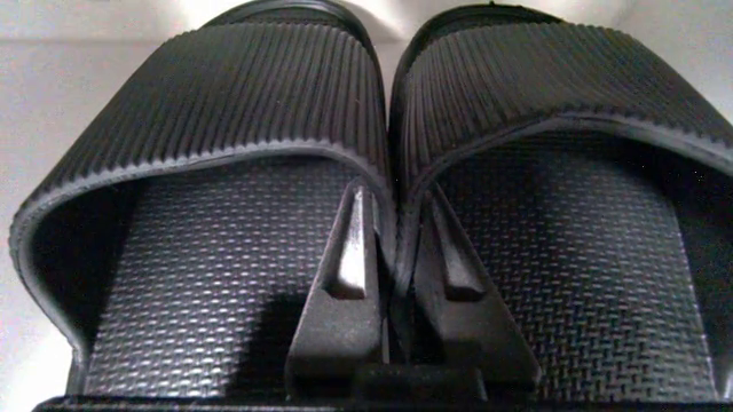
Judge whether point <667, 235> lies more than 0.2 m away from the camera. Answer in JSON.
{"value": false}
